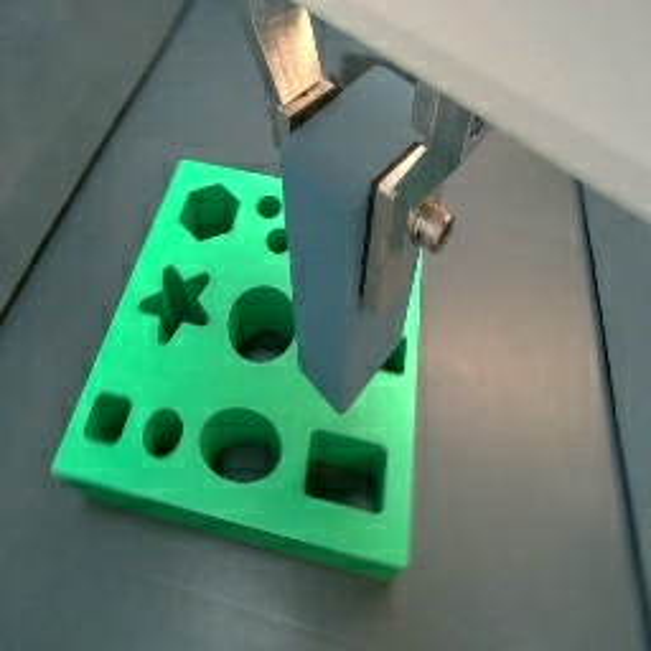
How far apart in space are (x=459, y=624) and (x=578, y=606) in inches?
3.36

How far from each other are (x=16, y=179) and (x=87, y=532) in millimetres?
263

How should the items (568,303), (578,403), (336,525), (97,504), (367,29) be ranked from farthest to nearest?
(568,303) → (578,403) → (97,504) → (336,525) → (367,29)

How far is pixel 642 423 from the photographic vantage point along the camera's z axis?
313 mm

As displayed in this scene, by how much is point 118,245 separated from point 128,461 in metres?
0.202

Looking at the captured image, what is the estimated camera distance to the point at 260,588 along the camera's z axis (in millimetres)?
272

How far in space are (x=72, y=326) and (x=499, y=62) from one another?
383 mm

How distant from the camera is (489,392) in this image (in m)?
0.339

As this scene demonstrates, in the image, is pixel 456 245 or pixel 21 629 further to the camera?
pixel 456 245

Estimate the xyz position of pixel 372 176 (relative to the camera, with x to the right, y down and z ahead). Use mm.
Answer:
(16, -33, 116)

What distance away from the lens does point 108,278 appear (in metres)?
0.376

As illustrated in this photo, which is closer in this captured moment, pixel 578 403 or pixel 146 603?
pixel 146 603

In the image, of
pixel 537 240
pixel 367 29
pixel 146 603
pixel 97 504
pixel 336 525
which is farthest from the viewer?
pixel 537 240

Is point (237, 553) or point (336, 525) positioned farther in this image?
point (237, 553)

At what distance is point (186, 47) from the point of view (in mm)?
540

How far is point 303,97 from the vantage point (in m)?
0.128

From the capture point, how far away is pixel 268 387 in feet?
0.921

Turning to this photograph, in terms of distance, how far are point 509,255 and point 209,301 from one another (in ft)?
0.975

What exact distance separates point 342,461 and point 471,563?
107mm

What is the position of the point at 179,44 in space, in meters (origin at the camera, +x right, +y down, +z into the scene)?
(-0.191, -0.293, 0.543)

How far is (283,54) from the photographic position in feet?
0.389

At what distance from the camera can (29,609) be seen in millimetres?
263

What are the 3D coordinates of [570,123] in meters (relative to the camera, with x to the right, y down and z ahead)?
(0.039, -0.024, 0.061)
